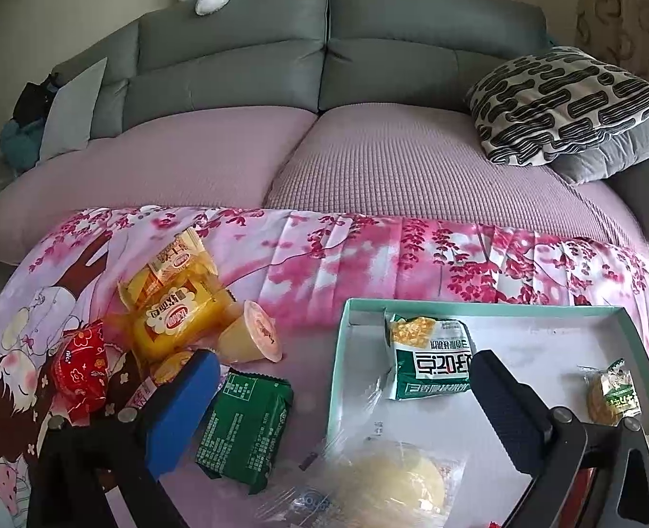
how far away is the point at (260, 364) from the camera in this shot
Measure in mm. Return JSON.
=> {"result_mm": 205}
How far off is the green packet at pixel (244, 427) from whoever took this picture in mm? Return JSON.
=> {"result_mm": 150}
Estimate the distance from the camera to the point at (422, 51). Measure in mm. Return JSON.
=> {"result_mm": 668}
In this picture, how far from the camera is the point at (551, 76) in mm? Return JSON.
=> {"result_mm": 330}
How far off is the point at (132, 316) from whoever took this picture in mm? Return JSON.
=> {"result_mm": 193}
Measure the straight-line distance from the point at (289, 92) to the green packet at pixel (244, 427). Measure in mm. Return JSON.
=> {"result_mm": 867}
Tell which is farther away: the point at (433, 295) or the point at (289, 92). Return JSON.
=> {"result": "point at (289, 92)"}
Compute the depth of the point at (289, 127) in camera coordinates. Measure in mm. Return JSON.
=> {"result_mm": 660}
